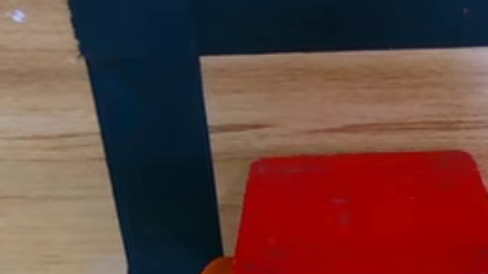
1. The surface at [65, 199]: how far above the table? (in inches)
Its height is 0.0 inches.
